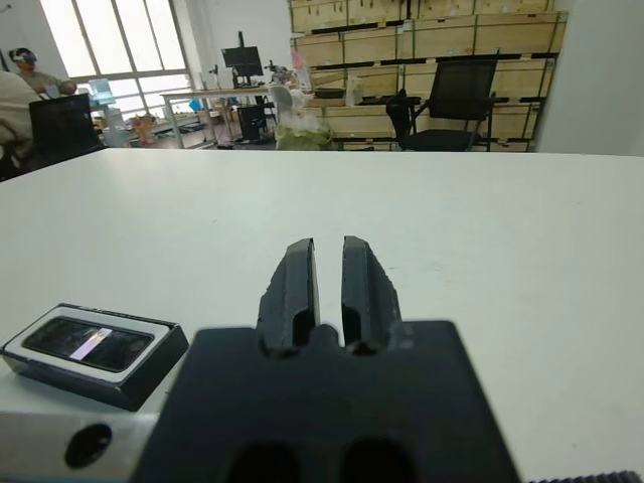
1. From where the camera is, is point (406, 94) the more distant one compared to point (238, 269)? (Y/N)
Y.
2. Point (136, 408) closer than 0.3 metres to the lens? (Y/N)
Y.
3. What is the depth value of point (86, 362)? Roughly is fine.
0.17 metres.
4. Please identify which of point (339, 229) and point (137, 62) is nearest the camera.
Point (339, 229).
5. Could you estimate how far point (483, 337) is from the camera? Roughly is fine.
0.20 metres.
